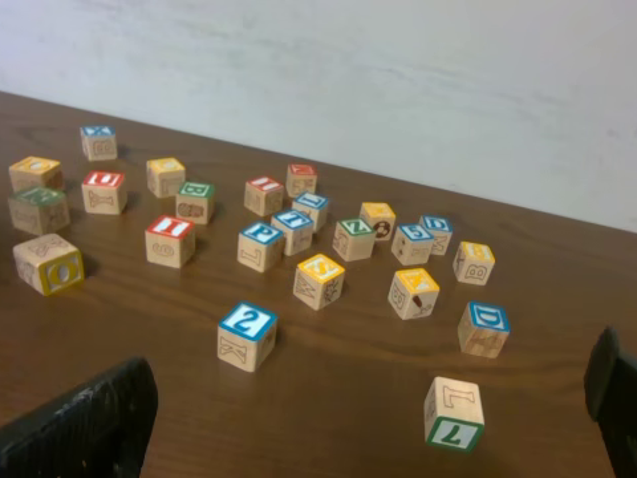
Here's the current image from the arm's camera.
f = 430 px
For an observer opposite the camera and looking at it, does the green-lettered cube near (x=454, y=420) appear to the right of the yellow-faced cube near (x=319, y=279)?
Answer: no
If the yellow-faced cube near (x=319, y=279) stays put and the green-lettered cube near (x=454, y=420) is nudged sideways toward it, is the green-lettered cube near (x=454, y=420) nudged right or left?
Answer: left
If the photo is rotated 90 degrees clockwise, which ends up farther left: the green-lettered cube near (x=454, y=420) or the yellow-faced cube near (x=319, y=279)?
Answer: the green-lettered cube
